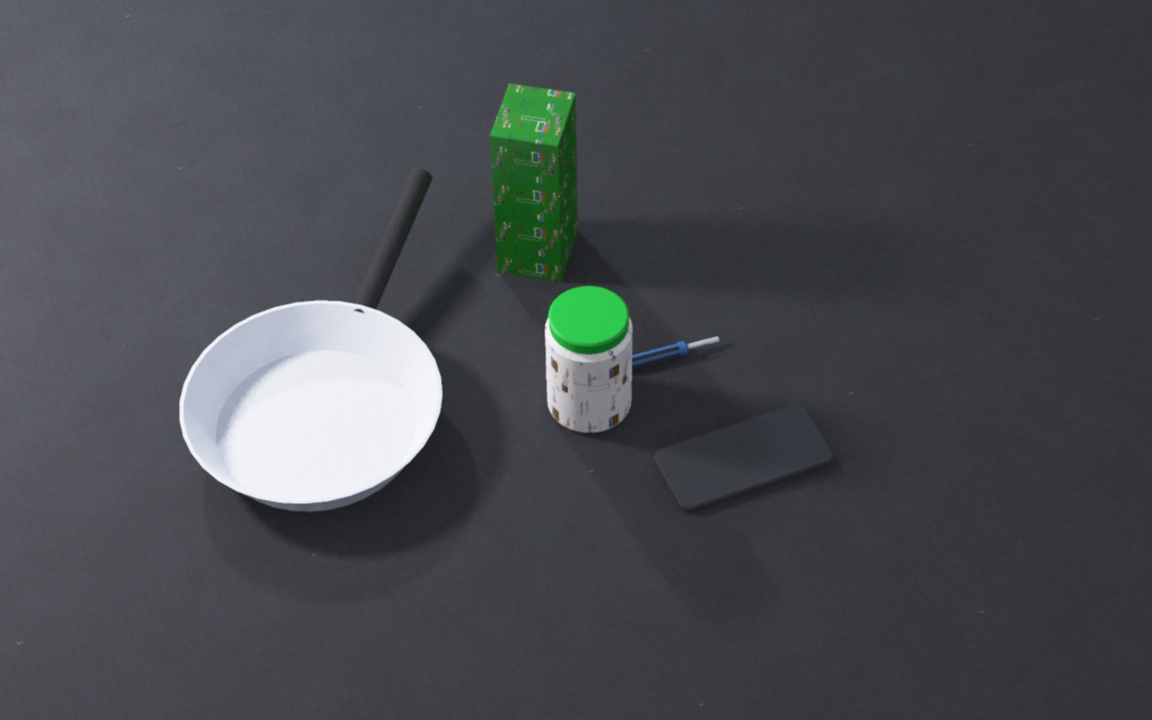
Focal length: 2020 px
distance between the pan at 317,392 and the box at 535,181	0.3 meters
